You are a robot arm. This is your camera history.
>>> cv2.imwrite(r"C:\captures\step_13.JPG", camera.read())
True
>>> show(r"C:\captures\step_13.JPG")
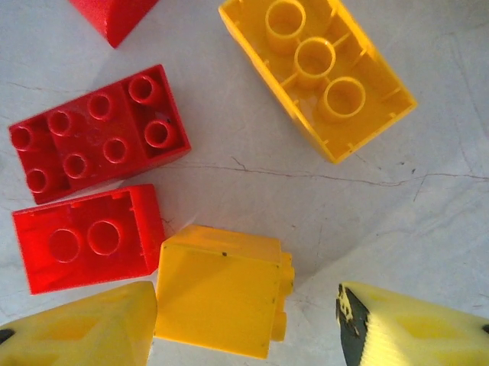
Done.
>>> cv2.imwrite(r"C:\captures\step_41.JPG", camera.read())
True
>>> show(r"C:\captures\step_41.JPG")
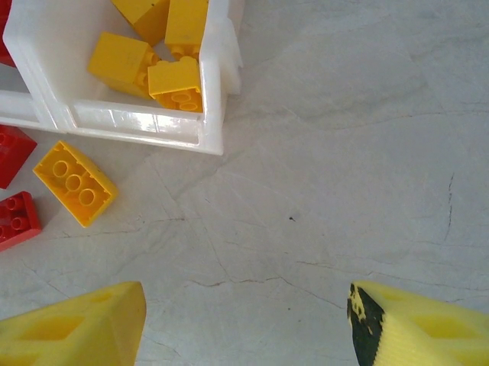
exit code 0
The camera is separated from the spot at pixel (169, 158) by 23.5 cm.
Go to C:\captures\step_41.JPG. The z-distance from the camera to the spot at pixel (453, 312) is 6.9 cm.
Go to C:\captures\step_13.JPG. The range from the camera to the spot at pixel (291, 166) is 12.0 cm.
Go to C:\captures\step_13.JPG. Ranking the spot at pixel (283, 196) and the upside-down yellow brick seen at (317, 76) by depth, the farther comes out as the spot at pixel (283, 196).
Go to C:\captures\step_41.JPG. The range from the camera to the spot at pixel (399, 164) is 20.8 cm.
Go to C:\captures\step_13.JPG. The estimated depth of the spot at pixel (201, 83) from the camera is 12.1 cm.
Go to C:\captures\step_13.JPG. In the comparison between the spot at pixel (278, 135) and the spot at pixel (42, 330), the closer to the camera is the spot at pixel (42, 330).
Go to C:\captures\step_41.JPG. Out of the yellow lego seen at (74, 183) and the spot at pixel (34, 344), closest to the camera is the spot at pixel (34, 344).
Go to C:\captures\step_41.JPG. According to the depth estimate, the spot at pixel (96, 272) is 23.1 cm from the camera.
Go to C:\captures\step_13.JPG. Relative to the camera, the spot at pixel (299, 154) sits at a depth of 11.9 cm.
